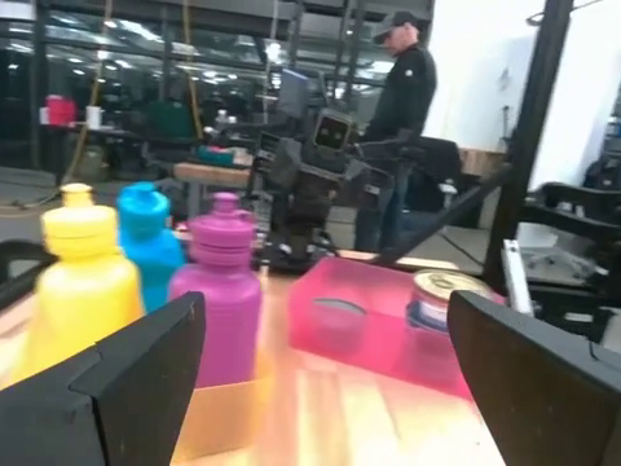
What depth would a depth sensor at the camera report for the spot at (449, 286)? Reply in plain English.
Relative to the camera, the spot at (449, 286) sits at a depth of 0.47 m.
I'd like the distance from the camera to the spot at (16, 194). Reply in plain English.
The spot at (16, 194) is at a depth of 4.06 m.
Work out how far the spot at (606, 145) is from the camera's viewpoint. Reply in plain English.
The spot at (606, 145) lies at roughly 4.17 m from the camera.
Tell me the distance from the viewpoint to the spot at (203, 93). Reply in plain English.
The distance from the camera to the spot at (203, 93) is 4.43 m.
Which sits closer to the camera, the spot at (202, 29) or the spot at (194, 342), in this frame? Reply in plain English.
For the spot at (202, 29) versus the spot at (194, 342), closer to the camera is the spot at (194, 342).
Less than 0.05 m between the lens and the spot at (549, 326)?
no
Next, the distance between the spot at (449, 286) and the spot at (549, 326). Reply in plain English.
The direct distance between the spot at (449, 286) and the spot at (549, 326) works out to 0.41 m.
